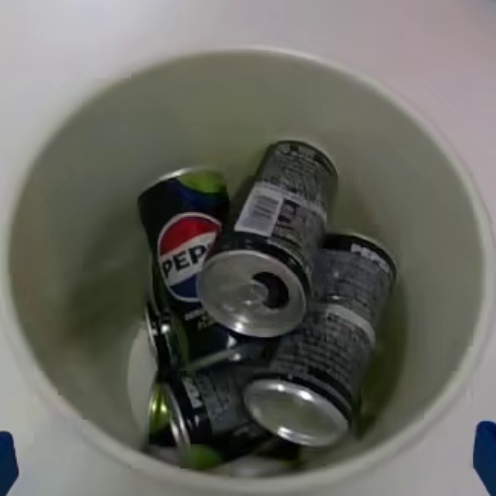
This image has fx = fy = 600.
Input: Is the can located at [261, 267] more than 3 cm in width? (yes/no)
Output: yes
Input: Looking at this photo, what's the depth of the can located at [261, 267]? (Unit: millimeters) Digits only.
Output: 271
